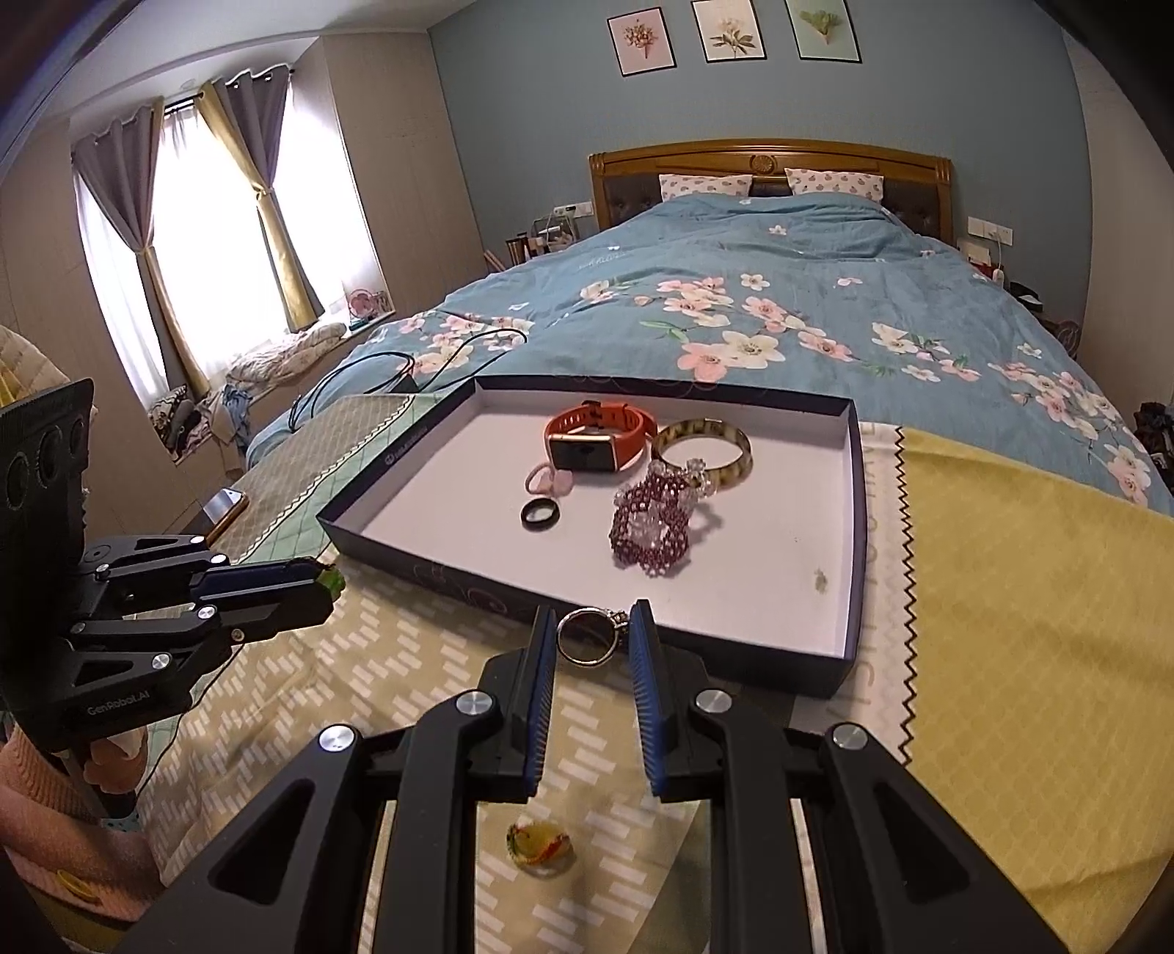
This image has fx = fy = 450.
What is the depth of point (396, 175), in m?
1.88
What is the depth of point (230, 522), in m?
0.34
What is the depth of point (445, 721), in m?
0.07
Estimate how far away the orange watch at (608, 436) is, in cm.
28.4
